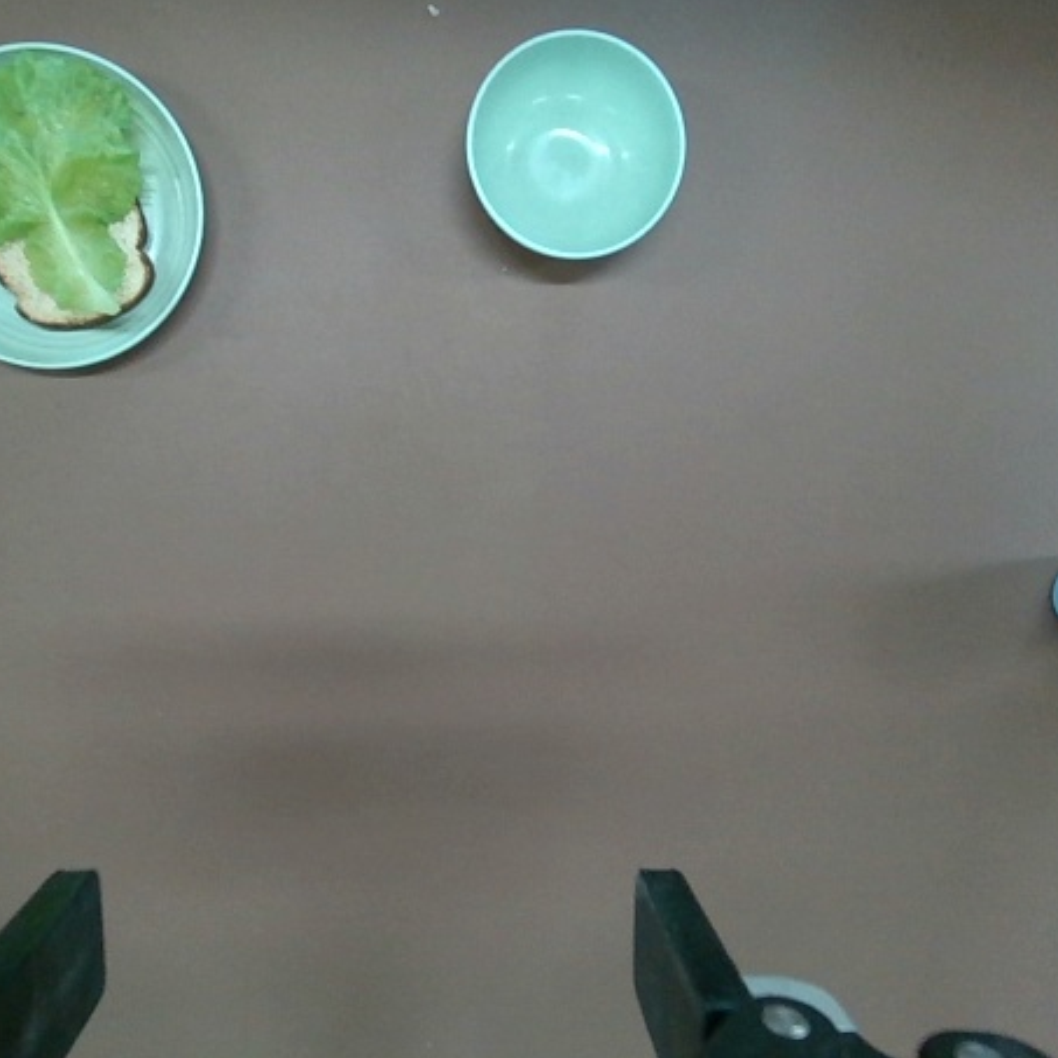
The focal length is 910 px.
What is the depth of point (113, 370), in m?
0.609
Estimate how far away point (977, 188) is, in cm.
61.5
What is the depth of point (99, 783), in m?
0.645
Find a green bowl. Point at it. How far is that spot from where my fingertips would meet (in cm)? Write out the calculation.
Where the fingertips would meet: at (370, 889), depth ≈ 16.4 cm
Green bowl: at (573, 127), depth ≈ 58.2 cm
Forward = object depth - fingertip depth = 58.2 - 16.4 = 41.8 cm
Right of the fingertips ≈ 10.4 cm
Down from the fingertips ≈ -33.4 cm
Distance = sqrt(forward^2 + right^2 + down^2) = sqrt(41.8^2 + 10.4^2 + (-33.4)^2) = 54.5 cm
